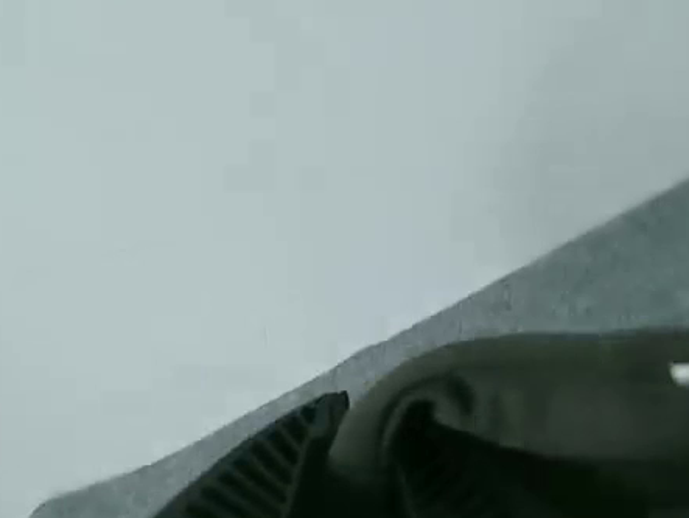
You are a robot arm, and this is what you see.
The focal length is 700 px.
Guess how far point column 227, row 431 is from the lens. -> 0.605 metres
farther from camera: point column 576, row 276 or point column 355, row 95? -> point column 576, row 276
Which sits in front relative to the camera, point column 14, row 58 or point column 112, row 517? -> point column 14, row 58
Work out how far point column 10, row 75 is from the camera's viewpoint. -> 0.409 metres
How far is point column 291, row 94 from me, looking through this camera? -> 0.445 metres
